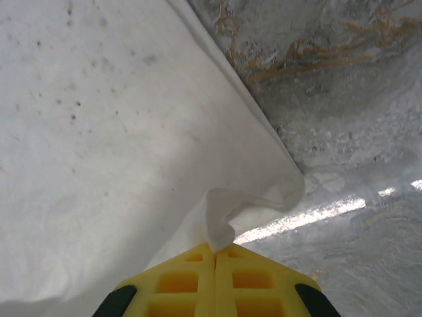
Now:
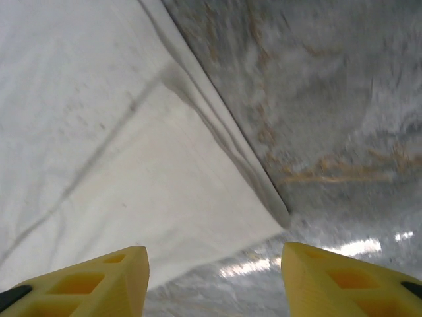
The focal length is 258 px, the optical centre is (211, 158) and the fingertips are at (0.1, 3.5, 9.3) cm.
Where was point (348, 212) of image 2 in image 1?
[327, 108]
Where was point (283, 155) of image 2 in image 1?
[249, 47]
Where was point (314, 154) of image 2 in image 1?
[284, 40]
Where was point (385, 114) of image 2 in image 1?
out of view
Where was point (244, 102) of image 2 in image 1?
out of view
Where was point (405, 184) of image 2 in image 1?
[390, 60]
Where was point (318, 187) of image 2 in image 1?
[292, 82]
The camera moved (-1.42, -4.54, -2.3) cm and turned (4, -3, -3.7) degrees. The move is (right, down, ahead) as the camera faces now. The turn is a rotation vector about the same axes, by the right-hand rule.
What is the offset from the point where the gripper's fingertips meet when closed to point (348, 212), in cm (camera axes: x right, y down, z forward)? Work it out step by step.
Match in image 1: (327, 108)
Lens distortion: small
With the camera's turn undone = (327, 108) rotated by (-4, 3, 3.7) degrees = (345, 134)
Shift in y = 134 - 212 = -78 px
Pixels from centre = 134 - 158 = -24 px
Depth = (focal length * move down - pixels from centre * move ahead) / shift = (258 * (-4.54) - (-24) * (-2.3)) / (-78) = (-1171.32 - 55.2) / (-78) = -1226.52 / (-78) = 15.7 cm
Right of the camera = (x - centre x) * depth / focal length = (348 - 211) * 15.7 / 258 = 8.3 cm
Down from the camera = (y - centre y) * depth / focal length = (212 - 158) * 15.7 / 258 = 3.3 cm
From the fingertips = (right, down, depth) - fingertips = (8.3, 3.3, 15.7) - (0.1, 3.5, 9.3) = (8.2, -0.2, 6.4) cm
Between the fingers? no
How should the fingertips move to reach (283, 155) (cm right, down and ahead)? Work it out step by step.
Match in image 1: (249, 47)
Lens distortion: small
With the camera's turn undone = (249, 47) rotated by (-4, 3, 3.7) degrees = (268, 70)
Shift in y = 70 - 155 = -85 px
Pixels from centre = 70 - 158 = -88 px
Depth = (focal length * move down - pixels from centre * move ahead) / shift = (258 * (-4.54) - (-88) * (-2.3)) / (-85) = (-1171.32 - 202.4) / (-85) = -1373.72 / (-85) = 16.2 cm
Right of the camera = (x - centre x) * depth / focal length = (283 - 211) * 16.2 / 258 = 4.5 cm
Down from the camera = (y - centre y) * depth / focal length = (155 - 158) * 16.2 / 258 = -0.2 cm
From the fingertips = (right, down, depth) - fingertips = (4.5, -0.2, 16.2) - (0.1, 3.5, 9.3) = (4.4, -3.7, 6.9) cm
Between the fingers? no
